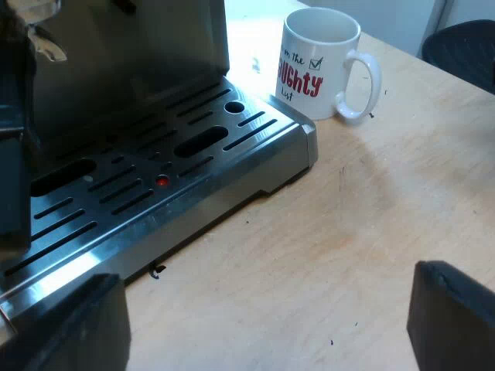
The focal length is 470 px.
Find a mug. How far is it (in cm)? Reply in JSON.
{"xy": [308, 83], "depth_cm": 49.7}
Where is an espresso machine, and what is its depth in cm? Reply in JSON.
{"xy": [131, 143], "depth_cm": 39.7}
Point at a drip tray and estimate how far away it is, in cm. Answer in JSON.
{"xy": [122, 195], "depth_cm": 35.4}
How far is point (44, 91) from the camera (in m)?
0.36
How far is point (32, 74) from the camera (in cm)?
22.7
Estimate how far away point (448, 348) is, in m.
0.10
